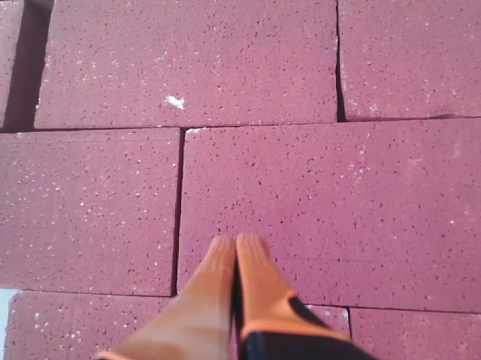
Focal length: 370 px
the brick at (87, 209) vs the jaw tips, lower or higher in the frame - higher
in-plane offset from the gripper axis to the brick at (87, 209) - 4.3 inches left, 2.2 inches down
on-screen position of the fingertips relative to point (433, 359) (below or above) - above
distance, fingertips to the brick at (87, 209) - 7.5 inches
